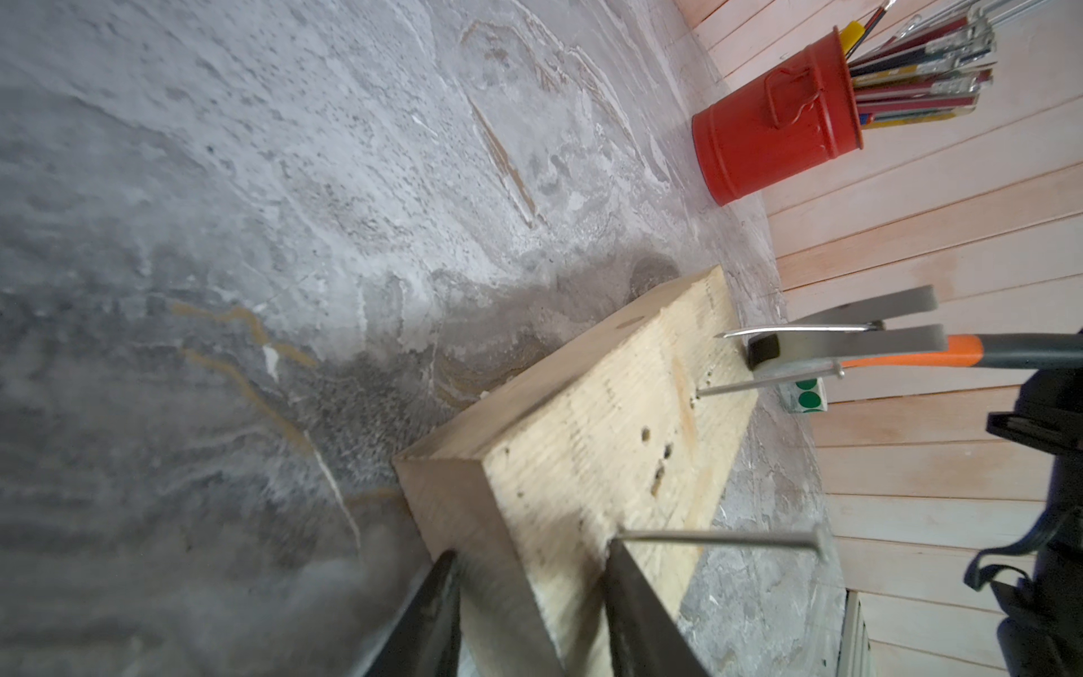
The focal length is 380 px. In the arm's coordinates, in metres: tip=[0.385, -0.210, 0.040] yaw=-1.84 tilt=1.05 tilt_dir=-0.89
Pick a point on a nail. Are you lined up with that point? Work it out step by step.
Nail: at (796, 331)
Going straight down, the gripper lands at: (532, 560)
Gap right in the picture ≈ 0.172 m
Gap up in the picture ≈ 0.090 m
Picture right, in the arm's axes = (cos(yaw), sin(yaw)) = (cos(-1.84), sin(-1.84)) = (-0.266, -0.964)
Picture up, in the arm's axes = (-sin(yaw), cos(yaw)) = (0.964, -0.266)
Move = gap right × picture right + gap up × picture up = 0.172 × (-0.266, -0.964) + 0.090 × (0.964, -0.266) = (0.041, -0.190) m
New position = tip + move = (0.385, -0.210) + (0.041, -0.190) = (0.426, -0.400) m
Distance to move = √(0.041² + (-0.190)²) = 0.194 m
Lined up (within 0.02 m)? 0.194 ≥ 0.02, so no
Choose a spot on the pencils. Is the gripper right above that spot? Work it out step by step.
Pencils: at (915, 63)
Going straight down, the gripper lands at: (532, 560)
Gap right in the picture ≈ 0.247 m
Gap up in the picture ≈ 0.268 m
Picture right, in the arm's axes = (cos(yaw), sin(yaw)) = (cos(-1.84), sin(-1.84)) = (-0.266, -0.964)
Picture up, in the arm's axes = (-sin(yaw), cos(yaw)) = (0.964, -0.266)
Move = gap right × picture right + gap up × picture up = 0.247 × (-0.266, -0.964) + 0.268 × (0.964, -0.266) = (0.193, -0.309) m
New position = tip + move = (0.385, -0.210) + (0.193, -0.309) = (0.578, -0.519) m
Distance to move = √(0.193² + (-0.309)²) = 0.364 m
Lined up (within 0.02 m)? 0.364 ≥ 0.02, so no
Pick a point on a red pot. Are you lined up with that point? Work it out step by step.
Red pot: at (774, 119)
Going straight down, the gripper lands at: (532, 560)
Gap right in the picture ≈ 0.241 m
Gap up in the picture ≈ 0.280 m
Picture right, in the arm's axes = (cos(yaw), sin(yaw)) = (cos(-1.84), sin(-1.84)) = (-0.266, -0.964)
Picture up, in the arm's axes = (-sin(yaw), cos(yaw)) = (0.964, -0.266)
Move = gap right × picture right + gap up × picture up = 0.241 × (-0.266, -0.964) + 0.280 × (0.964, -0.266) = (0.206, -0.307) m
New position = tip + move = (0.385, -0.210) + (0.206, -0.307) = (0.591, -0.517) m
Distance to move = √(0.206² + (-0.307)²) = 0.370 m
Lined up (within 0.02 m)? 0.370 ≥ 0.02, so no
